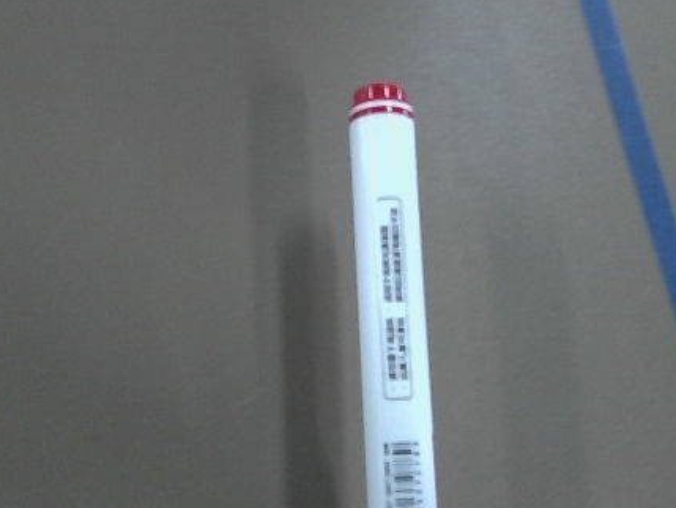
Q1. What distance separates the red pen located at (390,385) from pixel (32,109), in mm? Number only.
A1. 138

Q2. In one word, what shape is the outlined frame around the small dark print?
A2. rectangle

Q3. I need the actual distance from pixel (30,51) to pixel (393,440), not the on-screen one. I need it in mm. Number only.
A3. 158

Q4. What is the depth value of pixel (32,109), in mm? Number only.
A4. 222

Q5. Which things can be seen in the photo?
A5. white marker with red end, blue strip, brownish-grey surface

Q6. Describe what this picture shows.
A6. A white marker with a red end and printed text and a barcode on its side is seen against a plain brownish-grey surface, with a blue strip at the upper right.

Q7. What's the depth of the red pen located at (390,385) in this frame, in mm? Number only.
A7. 144

